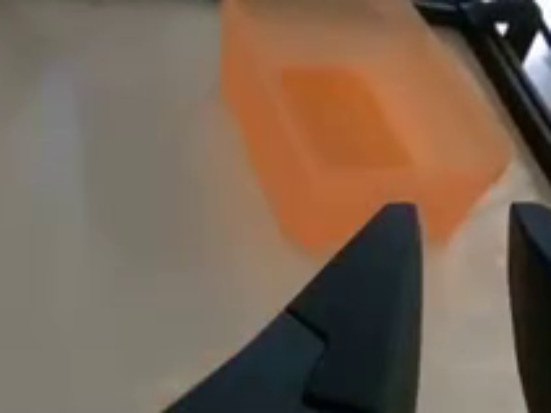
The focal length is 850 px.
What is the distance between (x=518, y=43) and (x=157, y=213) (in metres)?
0.362

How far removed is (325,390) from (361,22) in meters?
0.525

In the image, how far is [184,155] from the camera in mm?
497

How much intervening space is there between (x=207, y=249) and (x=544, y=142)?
258mm

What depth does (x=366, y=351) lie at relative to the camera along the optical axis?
2.73 inches

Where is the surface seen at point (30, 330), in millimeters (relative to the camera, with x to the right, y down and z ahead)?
(-103, 52, 393)

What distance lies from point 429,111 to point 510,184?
0.076 meters

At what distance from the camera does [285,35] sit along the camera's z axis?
551 mm

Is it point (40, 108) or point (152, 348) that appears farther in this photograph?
point (40, 108)

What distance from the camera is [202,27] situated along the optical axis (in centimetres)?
59.7

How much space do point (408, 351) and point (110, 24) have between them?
0.523m

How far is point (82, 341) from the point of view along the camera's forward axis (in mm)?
394

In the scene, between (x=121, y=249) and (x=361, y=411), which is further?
(x=121, y=249)

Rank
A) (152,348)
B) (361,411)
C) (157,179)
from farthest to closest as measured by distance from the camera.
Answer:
(157,179)
(152,348)
(361,411)

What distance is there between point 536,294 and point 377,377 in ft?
0.100

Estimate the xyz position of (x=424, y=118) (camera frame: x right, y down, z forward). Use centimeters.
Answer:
(9.4, -5.5, 52.6)

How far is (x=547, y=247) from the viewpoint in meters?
0.087

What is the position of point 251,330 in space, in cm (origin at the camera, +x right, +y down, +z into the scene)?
(-0.9, 5.8, 41.8)

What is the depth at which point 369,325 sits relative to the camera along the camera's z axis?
0.074 meters

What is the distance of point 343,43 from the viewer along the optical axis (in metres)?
0.570

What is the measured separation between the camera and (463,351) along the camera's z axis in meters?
0.434

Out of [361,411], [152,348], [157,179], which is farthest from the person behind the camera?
[157,179]
